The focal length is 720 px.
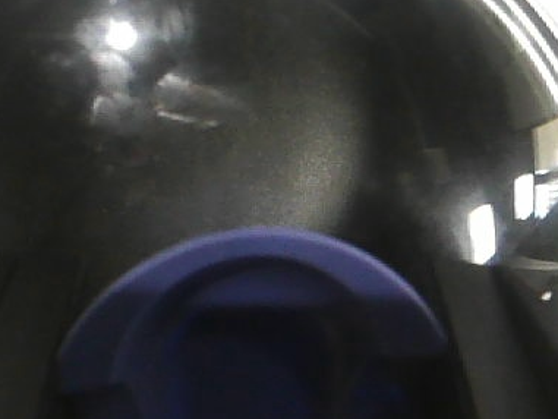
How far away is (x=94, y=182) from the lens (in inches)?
8.16

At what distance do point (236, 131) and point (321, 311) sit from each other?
12.4cm

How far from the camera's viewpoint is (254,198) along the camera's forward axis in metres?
0.223

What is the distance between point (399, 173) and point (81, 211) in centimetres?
9.4

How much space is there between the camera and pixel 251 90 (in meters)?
0.218

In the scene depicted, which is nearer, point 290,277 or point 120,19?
point 290,277

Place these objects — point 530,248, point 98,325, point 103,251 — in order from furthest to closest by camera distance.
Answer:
point 103,251, point 530,248, point 98,325

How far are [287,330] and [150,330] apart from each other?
0.019 metres

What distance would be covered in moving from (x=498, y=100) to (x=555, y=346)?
10.5cm

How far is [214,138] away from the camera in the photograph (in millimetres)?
213

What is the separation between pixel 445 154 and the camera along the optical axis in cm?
20.0

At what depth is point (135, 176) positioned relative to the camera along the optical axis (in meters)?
0.209

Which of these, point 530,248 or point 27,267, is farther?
point 530,248

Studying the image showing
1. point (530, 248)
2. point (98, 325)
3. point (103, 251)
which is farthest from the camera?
point (103, 251)

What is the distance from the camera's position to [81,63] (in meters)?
0.194

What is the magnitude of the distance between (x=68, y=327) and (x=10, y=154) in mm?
119

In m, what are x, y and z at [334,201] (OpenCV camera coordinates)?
(0.017, -0.003, 0.223)

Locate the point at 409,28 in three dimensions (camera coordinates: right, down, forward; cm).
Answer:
(3.5, -4.9, 19.3)

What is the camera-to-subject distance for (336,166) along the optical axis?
0.225 meters

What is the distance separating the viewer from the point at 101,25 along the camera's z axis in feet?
0.633

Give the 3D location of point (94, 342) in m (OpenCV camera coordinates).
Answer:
(-0.024, 0.017, 0.094)

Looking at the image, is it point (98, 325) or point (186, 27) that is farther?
point (186, 27)

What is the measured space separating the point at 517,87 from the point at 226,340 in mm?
110
